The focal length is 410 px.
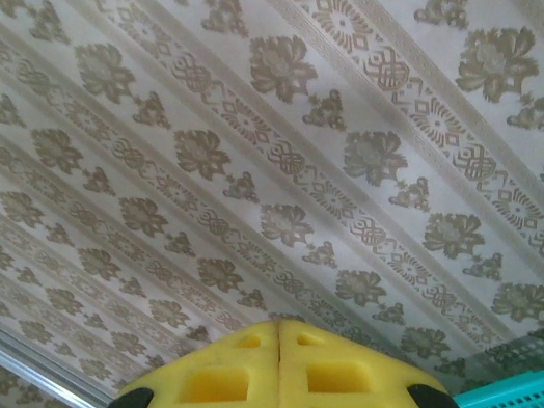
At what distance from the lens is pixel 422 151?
41.1 centimetres

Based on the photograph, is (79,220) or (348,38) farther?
(79,220)

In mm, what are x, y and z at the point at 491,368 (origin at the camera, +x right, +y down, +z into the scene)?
(310, 231, 575)

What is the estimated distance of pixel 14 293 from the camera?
0.722 metres

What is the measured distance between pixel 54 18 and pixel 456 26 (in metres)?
0.392

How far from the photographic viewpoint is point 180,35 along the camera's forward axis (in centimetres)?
39.3

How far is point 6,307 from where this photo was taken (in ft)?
2.475

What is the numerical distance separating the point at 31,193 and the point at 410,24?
0.528 meters

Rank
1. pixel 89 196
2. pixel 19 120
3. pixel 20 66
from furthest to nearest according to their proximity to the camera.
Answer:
pixel 89 196 > pixel 19 120 > pixel 20 66

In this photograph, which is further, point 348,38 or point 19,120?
point 19,120

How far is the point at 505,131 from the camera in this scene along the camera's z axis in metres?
0.382

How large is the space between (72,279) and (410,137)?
0.564 meters

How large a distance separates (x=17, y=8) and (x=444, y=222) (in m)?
0.514

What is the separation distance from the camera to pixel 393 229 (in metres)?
0.475

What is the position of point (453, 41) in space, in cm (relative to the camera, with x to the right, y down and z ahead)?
(15.8, -14.2, 34.5)

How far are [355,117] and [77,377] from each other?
0.783m

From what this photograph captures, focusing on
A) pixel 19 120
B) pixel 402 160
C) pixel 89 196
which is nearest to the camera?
pixel 402 160

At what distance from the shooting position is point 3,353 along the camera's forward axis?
78.2cm

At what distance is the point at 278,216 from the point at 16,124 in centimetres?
34.8

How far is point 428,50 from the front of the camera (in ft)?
1.162

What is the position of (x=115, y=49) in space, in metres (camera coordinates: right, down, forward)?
(-0.163, -0.161, 0.415)

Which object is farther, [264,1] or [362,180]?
[362,180]

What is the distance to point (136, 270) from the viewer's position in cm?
61.5
